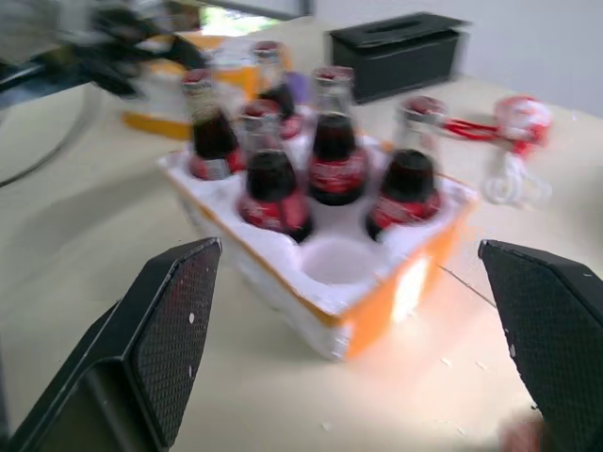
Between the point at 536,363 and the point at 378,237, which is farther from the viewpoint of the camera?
the point at 378,237

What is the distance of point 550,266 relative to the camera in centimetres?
7.5

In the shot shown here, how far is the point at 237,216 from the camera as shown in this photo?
31.1 centimetres

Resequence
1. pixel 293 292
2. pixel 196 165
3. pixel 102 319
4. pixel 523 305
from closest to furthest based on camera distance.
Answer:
pixel 102 319 → pixel 523 305 → pixel 293 292 → pixel 196 165

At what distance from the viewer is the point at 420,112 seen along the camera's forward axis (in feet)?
0.79

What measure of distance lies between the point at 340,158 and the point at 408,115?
3.30 inches

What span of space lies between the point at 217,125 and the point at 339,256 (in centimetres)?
15.7

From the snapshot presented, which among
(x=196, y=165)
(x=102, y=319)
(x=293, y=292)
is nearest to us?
(x=102, y=319)

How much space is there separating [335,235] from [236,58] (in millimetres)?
359

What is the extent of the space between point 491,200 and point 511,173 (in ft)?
0.20

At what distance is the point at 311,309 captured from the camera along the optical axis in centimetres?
24.8

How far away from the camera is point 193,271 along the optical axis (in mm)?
82

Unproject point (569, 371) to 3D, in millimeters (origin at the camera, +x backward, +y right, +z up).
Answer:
(-67, 49, -27)

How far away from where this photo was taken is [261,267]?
28.7cm

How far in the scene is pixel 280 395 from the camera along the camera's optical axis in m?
0.29

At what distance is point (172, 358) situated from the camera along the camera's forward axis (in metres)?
0.07

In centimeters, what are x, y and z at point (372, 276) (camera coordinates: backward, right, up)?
(-25.2, 5.1, -3.5)

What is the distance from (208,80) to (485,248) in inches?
10.92

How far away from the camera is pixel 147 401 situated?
2.39 inches

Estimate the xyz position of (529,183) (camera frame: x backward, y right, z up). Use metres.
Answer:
(-0.446, 0.280, 0.049)

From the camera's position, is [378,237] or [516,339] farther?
[378,237]

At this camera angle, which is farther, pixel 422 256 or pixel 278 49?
pixel 278 49

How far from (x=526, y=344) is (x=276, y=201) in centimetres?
22.4
